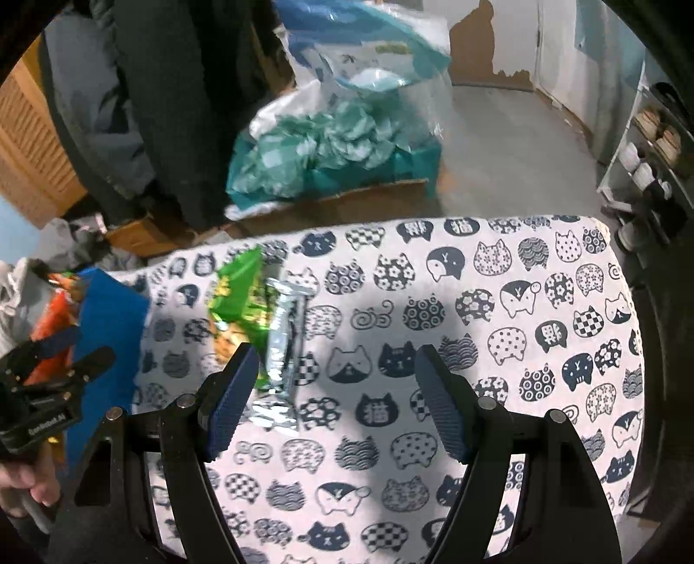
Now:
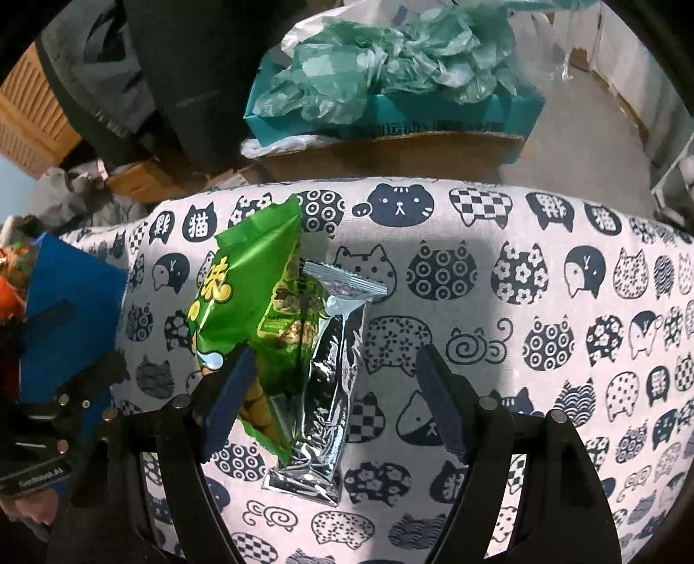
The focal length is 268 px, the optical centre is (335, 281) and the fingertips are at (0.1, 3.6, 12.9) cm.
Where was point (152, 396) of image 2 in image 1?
[173, 377]
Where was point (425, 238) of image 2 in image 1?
[332, 260]
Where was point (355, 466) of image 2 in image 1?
[304, 401]
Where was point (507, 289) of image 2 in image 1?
[385, 282]
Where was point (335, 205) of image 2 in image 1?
[283, 248]
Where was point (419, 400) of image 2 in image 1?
[338, 353]
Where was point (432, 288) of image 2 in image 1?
[339, 288]
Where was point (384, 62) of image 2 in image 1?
[315, 147]
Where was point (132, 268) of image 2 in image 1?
[157, 296]
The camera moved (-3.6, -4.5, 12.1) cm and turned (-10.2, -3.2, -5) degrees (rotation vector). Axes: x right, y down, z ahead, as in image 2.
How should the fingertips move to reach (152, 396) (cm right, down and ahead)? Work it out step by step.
Match in image 1: (173, 377)
Lens distortion: too large to triangulate
Depth ~ 16.4 cm
Right of the camera ~ -14.8 cm
Down from the camera ~ 9.3 cm
Offset = (right, down, depth) - fingertips = (-14.8, 9.3, 16.4) - (0.1, 3.6, 12.9) = (-14.9, 5.7, 3.5) cm
Between the fingers? no
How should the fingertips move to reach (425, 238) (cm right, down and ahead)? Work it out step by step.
Match in image 1: (332, 260)
Lens distortion: small
Corrected for the turn = (332, 260) rotated by (10.2, 3.2, 5) degrees = (351, 211)
Parallax in x = 351 - 425 = -74 px
Pixels from centre = 351 - 335 = 16 px
Depth = (focal length * move right - pixels from centre * move ahead) / parallax = (268 * (-3.6) - 16 * 12.1) / (-74) = (-964.8 - 193.6) / (-74) = -1158.4 / (-74) = 15.7 cm
Right of the camera ~ 5.5 cm
Down from the camera ~ -2.6 cm
Offset = (right, down, depth) - fingertips = (5.5, -2.6, 15.7) - (0.1, 3.6, 12.9) = (5.4, -6.2, 2.8) cm
Between the fingers? no
